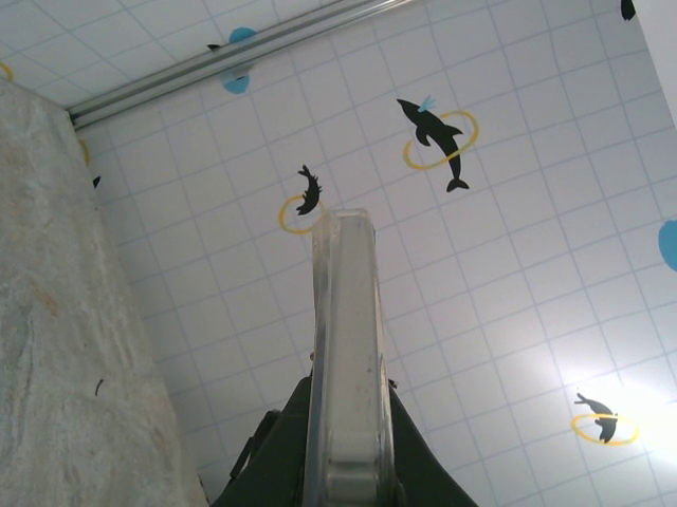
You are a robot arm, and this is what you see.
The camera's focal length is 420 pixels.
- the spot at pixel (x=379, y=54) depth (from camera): 70.5 cm
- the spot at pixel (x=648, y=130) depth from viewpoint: 69.6 cm
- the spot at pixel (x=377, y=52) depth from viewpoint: 70.5 cm
